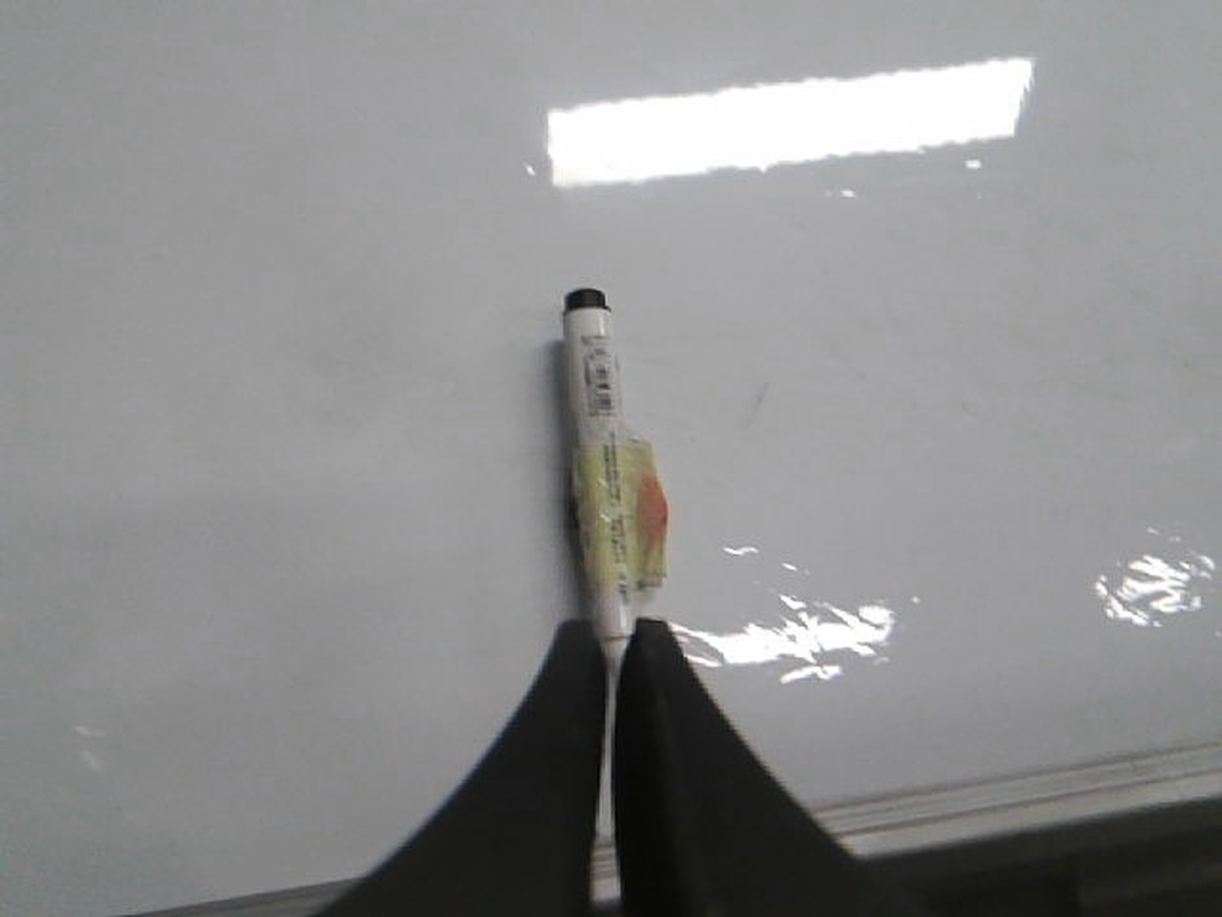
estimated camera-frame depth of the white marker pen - 285 mm
